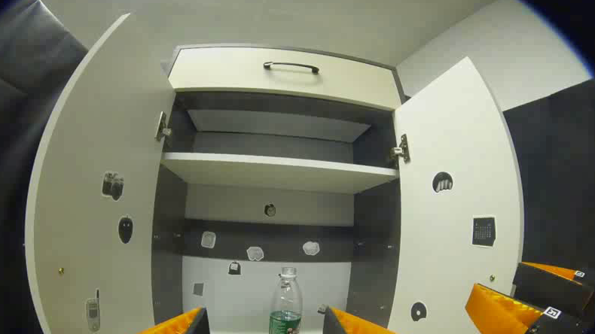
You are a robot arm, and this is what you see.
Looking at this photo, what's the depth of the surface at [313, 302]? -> 56.3 centimetres
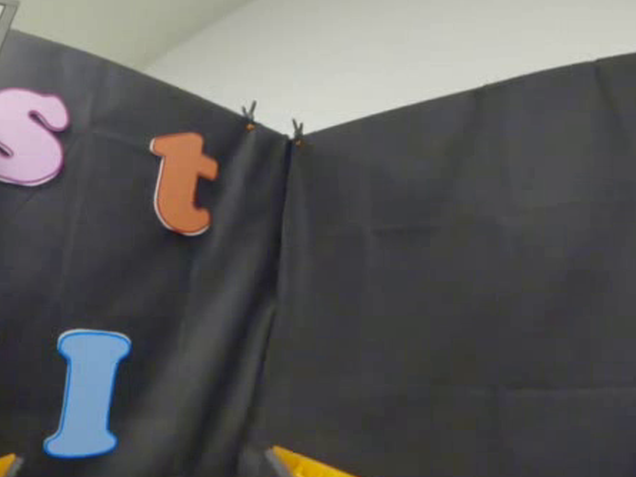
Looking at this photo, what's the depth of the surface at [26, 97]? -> 76.1 centimetres
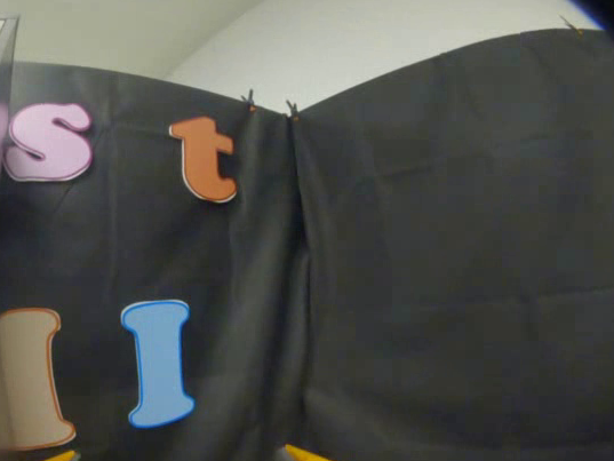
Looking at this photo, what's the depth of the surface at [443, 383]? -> 70.4 centimetres
